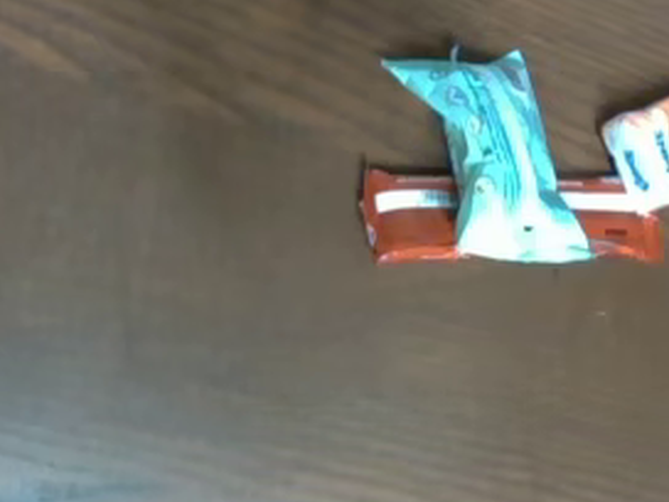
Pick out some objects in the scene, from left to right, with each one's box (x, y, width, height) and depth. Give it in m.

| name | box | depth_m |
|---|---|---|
| red snack bar | [362, 170, 302, 93] | 0.403 |
| light blue candy wrapper | [384, 52, 209, 211] | 0.374 |

